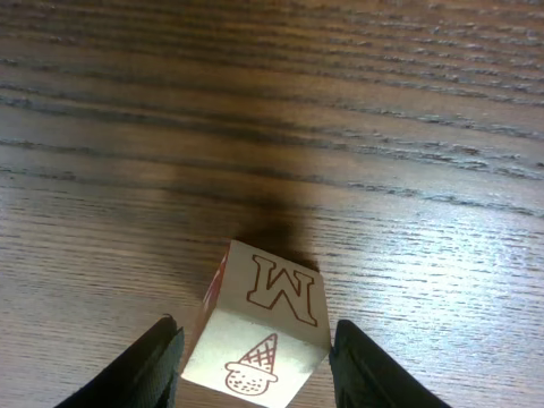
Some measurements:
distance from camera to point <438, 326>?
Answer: 0.126m
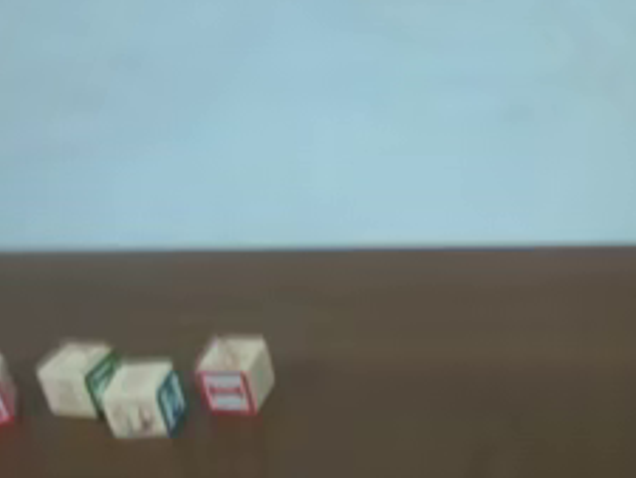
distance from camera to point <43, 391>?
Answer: 0.597m
